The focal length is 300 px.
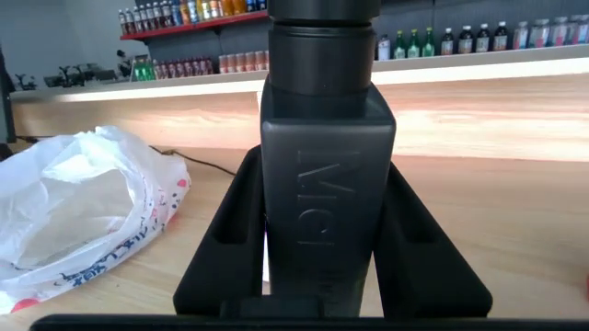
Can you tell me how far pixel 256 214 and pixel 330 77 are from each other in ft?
0.143

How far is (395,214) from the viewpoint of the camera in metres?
0.088

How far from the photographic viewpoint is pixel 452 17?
1.743 metres

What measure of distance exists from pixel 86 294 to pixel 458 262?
0.404 metres

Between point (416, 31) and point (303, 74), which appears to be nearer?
point (303, 74)

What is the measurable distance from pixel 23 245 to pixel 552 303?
0.638 meters

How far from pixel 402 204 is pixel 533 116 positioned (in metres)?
0.516

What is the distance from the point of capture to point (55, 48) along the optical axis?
3937 mm

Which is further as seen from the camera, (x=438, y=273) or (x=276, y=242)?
(x=276, y=242)

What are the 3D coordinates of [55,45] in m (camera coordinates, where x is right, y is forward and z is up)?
(-3.165, 3.934, 1.607)

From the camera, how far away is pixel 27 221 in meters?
0.447

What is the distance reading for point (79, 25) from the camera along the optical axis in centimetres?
399.0

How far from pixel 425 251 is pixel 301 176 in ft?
0.120

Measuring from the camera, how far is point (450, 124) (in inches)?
20.57

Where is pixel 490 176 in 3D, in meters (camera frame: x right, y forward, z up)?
(0.307, 0.469, -0.015)

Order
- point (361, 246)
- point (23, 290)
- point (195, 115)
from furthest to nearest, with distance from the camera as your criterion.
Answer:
point (195, 115)
point (23, 290)
point (361, 246)

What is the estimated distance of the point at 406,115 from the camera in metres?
0.545

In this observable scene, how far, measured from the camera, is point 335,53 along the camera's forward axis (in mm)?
76

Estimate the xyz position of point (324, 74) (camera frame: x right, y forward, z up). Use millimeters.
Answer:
(8, 79, 24)

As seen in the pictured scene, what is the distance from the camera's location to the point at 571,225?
35.4 centimetres

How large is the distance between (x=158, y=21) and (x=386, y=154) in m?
2.431

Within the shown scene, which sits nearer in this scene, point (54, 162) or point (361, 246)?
point (361, 246)

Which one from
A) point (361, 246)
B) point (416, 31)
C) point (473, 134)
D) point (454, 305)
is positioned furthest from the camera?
point (416, 31)
